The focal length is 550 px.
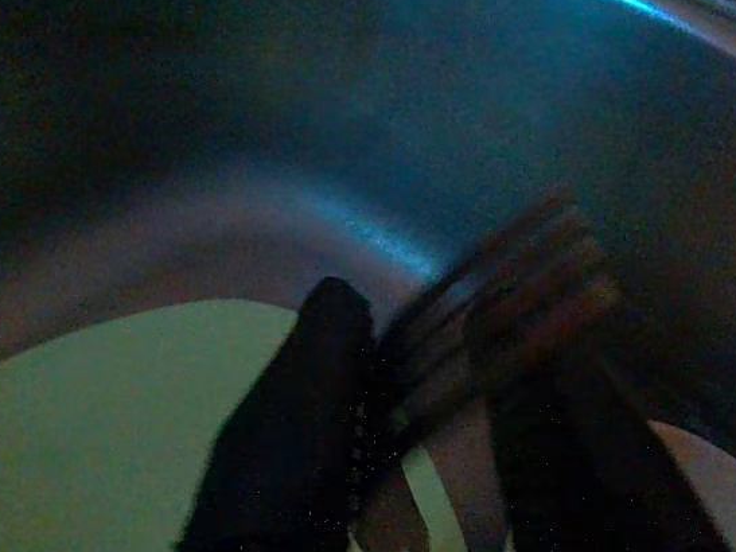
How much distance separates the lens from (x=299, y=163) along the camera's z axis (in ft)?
0.88

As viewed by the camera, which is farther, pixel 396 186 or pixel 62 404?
pixel 396 186

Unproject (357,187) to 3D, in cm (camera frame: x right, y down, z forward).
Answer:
(-0.5, -4.4, 26.9)

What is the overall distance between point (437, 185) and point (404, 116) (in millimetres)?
35

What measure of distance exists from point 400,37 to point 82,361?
0.601 feet

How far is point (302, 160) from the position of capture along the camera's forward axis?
0.874 ft

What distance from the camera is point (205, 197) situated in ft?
0.88

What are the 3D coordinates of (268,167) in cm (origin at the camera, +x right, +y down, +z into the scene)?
(-5.0, -5.4, 26.9)

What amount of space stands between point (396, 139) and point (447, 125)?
0.03m

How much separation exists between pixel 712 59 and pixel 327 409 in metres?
0.20

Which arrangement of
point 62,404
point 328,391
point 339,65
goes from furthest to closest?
point 339,65, point 62,404, point 328,391

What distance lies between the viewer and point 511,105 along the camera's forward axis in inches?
8.67

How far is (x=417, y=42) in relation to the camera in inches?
8.79

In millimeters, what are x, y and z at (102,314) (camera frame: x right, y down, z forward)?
(-113, 16, 232)

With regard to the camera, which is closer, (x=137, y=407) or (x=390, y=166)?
(x=137, y=407)

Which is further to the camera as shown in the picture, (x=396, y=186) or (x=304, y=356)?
(x=396, y=186)

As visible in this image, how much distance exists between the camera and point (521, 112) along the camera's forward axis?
0.22 meters

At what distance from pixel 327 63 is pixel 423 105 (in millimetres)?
46

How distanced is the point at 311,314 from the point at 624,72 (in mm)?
177

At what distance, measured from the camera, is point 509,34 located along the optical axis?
0.21 m

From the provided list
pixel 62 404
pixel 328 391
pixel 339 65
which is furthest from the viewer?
pixel 339 65

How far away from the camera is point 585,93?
0.21m

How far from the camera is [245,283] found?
0.26 m
